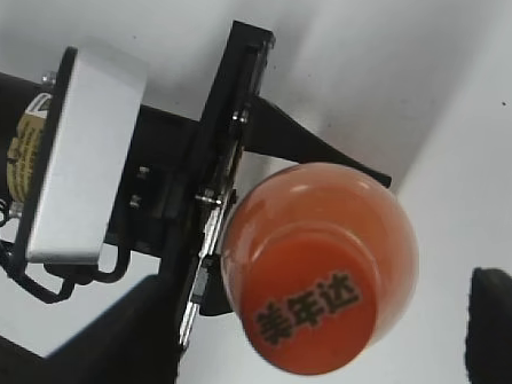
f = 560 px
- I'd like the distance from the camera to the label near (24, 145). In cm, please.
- 23.9 cm.
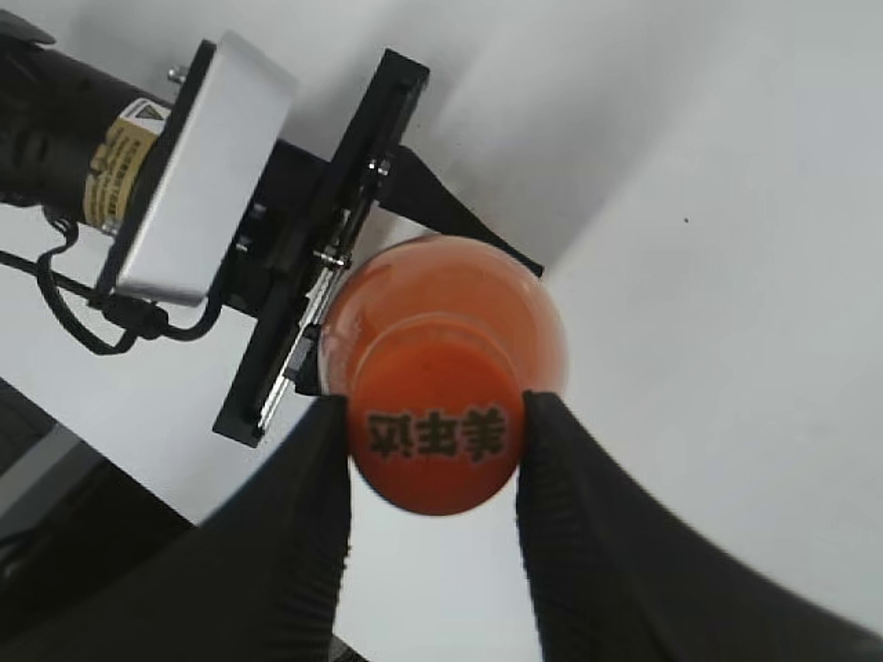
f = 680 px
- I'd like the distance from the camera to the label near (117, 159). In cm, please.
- 23.1 cm.
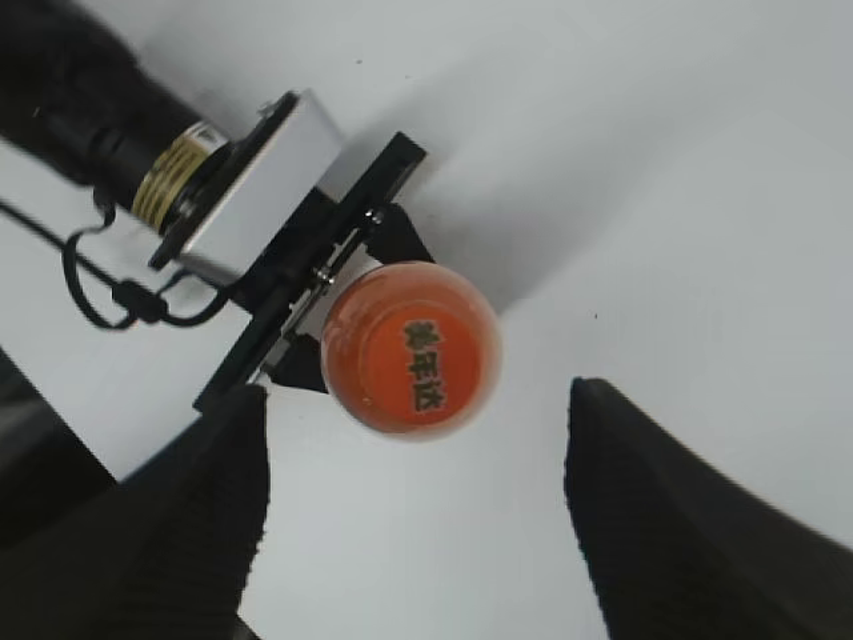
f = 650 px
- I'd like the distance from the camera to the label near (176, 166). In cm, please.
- 28.1 cm.
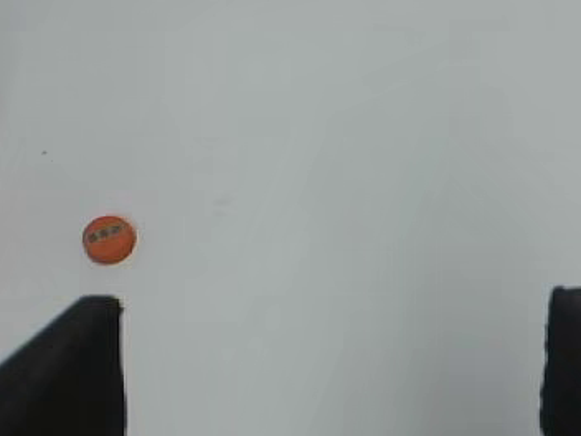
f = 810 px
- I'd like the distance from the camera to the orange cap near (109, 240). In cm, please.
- 48.4 cm.
